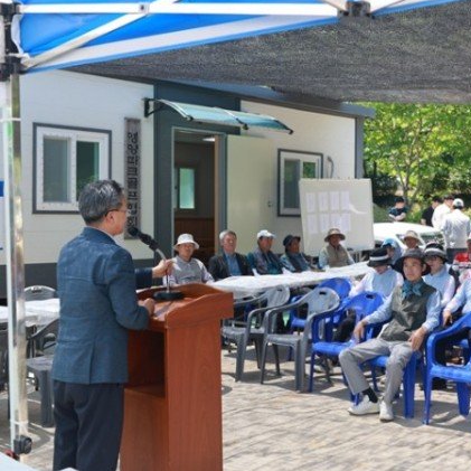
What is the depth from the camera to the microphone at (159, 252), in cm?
385.9
